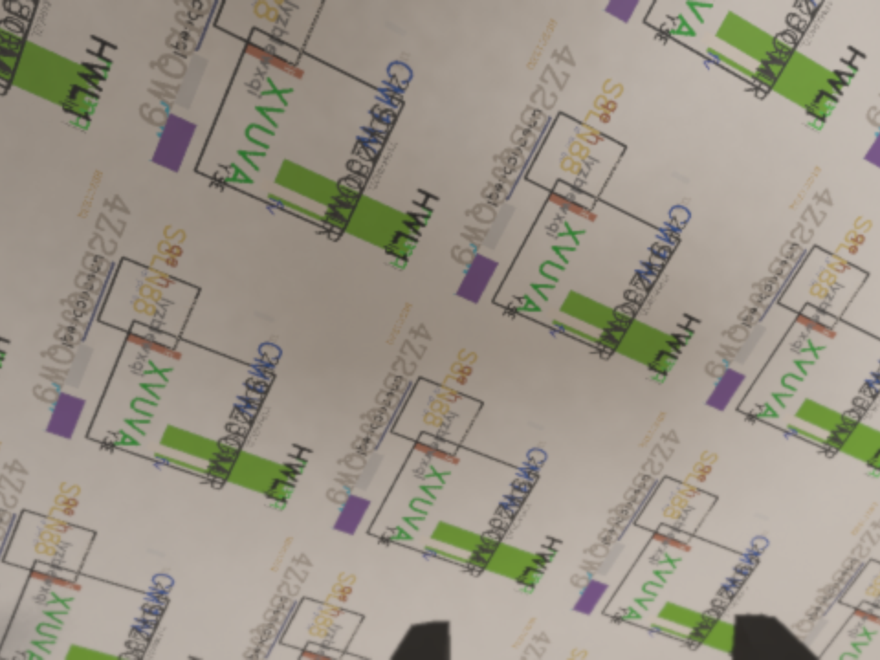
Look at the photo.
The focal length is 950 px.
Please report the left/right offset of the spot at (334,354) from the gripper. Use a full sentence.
The horizontal offset in the image from the tool tip to the spot at (334,354) is 3.9 cm left.
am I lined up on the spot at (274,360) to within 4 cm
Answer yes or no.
no
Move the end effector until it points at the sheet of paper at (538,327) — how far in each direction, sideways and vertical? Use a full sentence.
The sideways and vertical offset from the gripper's axis to the sheet of paper is 0.3 cm left and 1.4 cm up.
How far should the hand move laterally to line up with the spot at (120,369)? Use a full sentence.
The lateral offset of the spot at (120,369) from the gripper fingertips is 7.5 cm left.
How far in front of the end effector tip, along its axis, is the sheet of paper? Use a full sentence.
Depth-wise, along the approach, the sheet of paper lies in front of the fingers by 7.0 cm.
